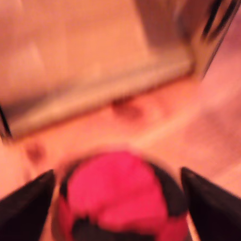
Query: What's the camera's distance to the spot at pixel (x=188, y=93) in centimeters? Digits only.
Result: 16.5
Query: Of the spot at pixel (x=122, y=143) and the spot at pixel (x=3, y=237), which one is farther from the camera?
Result: spot at pixel (x=122, y=143)
Query: I need to know which of the spot at pixel (x=28, y=157) and the spot at pixel (x=210, y=232) is farther from the camera.
Result: spot at pixel (x=28, y=157)
Query: What distance is the spot at pixel (x=21, y=172) from the camera at in centimeters? Digits only.
Result: 13.3
Query: What is the distance between the camera and the spot at pixel (x=42, y=144) in centimeters? Digits only.
Result: 14.2
Query: Roughly how far is the spot at pixel (x=21, y=172) from the spot at pixel (x=28, y=157) in the actual scene in centimeters? Digits only.
Result: 0.9
Query: What is the true 3D distance from the spot at pixel (x=210, y=232) to the spot at pixel (x=188, y=93) in centimeters? Digits only.
Result: 9.4
